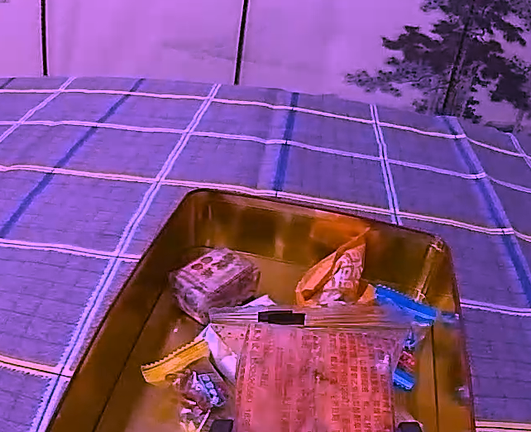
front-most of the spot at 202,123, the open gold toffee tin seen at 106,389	open gold toffee tin seen at 106,389
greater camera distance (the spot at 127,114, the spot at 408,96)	spot at 408,96
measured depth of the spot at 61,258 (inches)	13.5
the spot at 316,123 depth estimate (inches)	23.3
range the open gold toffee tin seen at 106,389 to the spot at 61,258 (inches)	5.3
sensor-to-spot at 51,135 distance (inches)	20.2
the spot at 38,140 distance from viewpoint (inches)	19.7
